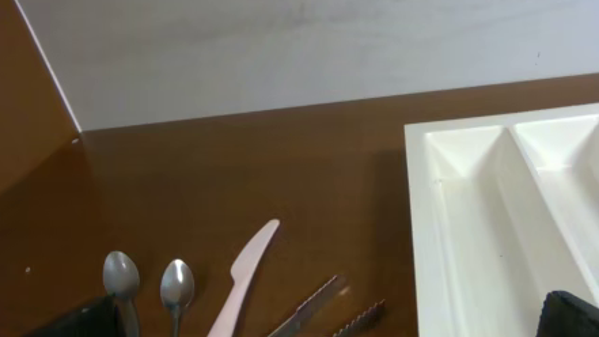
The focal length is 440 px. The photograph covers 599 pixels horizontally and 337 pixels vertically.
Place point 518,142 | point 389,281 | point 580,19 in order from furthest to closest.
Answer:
1. point 580,19
2. point 518,142
3. point 389,281

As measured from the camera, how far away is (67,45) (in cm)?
68.4

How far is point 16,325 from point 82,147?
14.59 inches

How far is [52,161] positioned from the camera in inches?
26.32

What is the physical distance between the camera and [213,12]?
61.3 cm

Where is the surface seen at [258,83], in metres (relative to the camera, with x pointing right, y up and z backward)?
(-0.058, 0.124, -0.650)

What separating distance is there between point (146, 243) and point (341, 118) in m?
0.284

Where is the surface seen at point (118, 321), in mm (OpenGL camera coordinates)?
(-40, -34, -101)

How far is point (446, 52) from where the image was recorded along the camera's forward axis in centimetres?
57.0

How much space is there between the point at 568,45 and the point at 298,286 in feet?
1.525

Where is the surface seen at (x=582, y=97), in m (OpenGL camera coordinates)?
(0.334, 0.084, -0.491)

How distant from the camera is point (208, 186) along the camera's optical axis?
0.501 m

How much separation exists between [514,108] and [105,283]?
46.6 cm

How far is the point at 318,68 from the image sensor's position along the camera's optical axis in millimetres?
620

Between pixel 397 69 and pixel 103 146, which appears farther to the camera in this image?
pixel 103 146

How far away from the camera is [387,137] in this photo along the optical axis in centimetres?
50.8

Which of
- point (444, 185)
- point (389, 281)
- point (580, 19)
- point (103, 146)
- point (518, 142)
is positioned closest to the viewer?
point (389, 281)

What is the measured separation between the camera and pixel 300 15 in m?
0.589

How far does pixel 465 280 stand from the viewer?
0.309 meters

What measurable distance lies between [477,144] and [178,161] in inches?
14.50

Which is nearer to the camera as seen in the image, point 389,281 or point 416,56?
point 389,281

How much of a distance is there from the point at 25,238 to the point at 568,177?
548mm
